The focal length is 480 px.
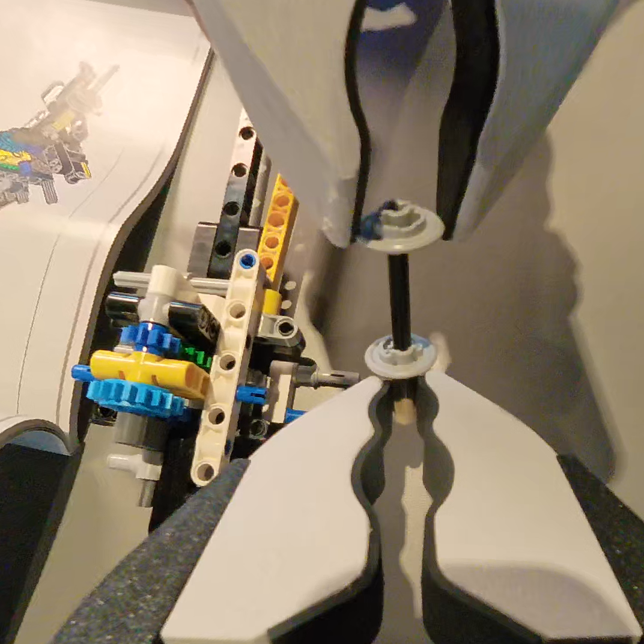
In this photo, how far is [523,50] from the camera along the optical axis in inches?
3.28

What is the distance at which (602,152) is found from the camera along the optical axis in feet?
0.649

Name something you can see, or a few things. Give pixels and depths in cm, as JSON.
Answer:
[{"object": "thin black axle", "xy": [397, 295], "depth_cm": 11.3}, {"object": "partly built model", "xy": [194, 373], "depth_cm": 13.6}]

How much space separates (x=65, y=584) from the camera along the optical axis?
169mm

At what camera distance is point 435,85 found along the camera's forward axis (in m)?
0.224

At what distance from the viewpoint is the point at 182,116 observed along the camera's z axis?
23.4 cm

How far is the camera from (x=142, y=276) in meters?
0.166

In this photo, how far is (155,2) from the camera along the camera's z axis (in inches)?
10.39

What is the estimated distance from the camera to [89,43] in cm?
25.7
